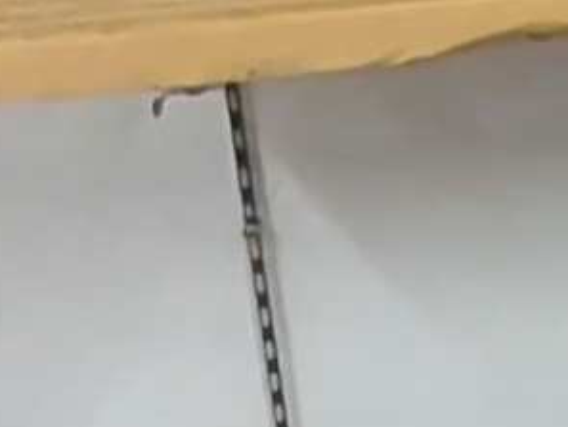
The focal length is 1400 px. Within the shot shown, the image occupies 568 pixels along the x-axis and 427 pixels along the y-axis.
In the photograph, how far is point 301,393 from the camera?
0.95 m

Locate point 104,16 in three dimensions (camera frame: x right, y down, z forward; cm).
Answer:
(-5.9, -6.4, 46.1)

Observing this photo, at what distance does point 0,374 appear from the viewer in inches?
37.04

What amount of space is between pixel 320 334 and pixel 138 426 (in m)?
0.14

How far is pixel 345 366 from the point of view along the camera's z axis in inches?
37.81

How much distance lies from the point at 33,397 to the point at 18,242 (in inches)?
5.15

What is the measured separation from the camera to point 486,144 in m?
0.90

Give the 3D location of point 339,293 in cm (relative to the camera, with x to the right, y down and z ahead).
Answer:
(3.7, 5.3, 92.7)

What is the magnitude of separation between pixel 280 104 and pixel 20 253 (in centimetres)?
19.0

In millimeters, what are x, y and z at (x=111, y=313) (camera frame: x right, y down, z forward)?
(-109, 63, 899)

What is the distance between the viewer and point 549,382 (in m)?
1.02

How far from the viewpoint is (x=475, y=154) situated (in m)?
0.91

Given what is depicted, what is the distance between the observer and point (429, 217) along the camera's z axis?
0.92m

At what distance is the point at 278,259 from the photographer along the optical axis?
2.896 feet

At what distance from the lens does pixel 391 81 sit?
854mm

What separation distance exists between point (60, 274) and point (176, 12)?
1.492ft
